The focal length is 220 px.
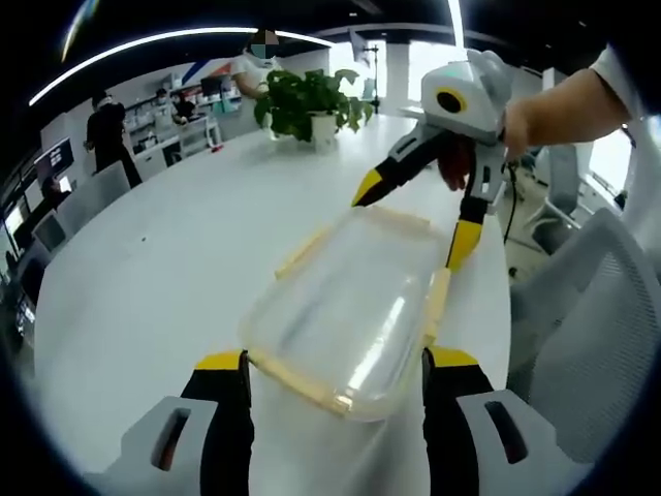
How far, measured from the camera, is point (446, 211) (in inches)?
14.08

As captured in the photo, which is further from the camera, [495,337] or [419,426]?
[495,337]

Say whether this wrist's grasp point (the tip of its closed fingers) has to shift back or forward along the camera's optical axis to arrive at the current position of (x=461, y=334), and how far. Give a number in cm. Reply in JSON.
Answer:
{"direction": "forward", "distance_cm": 5.9}

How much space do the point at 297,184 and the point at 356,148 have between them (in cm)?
32.4

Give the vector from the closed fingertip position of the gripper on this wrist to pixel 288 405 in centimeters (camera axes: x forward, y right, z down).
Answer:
(1.6, -3.6, 7.6)

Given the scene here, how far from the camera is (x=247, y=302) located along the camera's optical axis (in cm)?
22.0

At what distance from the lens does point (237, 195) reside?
0.419m

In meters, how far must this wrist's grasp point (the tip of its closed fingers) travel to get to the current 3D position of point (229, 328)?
0.131

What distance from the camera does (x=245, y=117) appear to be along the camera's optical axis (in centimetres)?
125.3

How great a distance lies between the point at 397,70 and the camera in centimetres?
365.0

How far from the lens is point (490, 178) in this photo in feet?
0.496

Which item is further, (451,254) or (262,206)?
(262,206)

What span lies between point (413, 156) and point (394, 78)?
211.70 inches

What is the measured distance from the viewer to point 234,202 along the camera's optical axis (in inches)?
15.69

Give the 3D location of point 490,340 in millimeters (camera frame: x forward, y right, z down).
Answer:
(172, 159, 95)

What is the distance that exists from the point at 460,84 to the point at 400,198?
0.278 meters

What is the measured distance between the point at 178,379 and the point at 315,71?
0.772m

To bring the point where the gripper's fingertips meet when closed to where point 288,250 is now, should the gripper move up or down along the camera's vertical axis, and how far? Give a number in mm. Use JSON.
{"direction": "up", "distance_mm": 48}

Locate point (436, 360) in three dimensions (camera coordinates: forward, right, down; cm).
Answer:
(8.9, 4.9, 5.4)

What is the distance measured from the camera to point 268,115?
22.32 inches

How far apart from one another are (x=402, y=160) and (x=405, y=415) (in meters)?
0.239

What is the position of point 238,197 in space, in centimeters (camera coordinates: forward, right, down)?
(41.2, -20.3, -10.4)

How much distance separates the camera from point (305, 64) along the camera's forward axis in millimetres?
4155

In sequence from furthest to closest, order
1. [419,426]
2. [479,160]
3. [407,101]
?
1. [407,101]
2. [479,160]
3. [419,426]

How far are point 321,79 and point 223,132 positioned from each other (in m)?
2.239

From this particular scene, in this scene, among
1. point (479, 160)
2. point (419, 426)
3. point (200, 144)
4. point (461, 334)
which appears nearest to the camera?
point (419, 426)

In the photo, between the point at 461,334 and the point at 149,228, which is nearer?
the point at 461,334
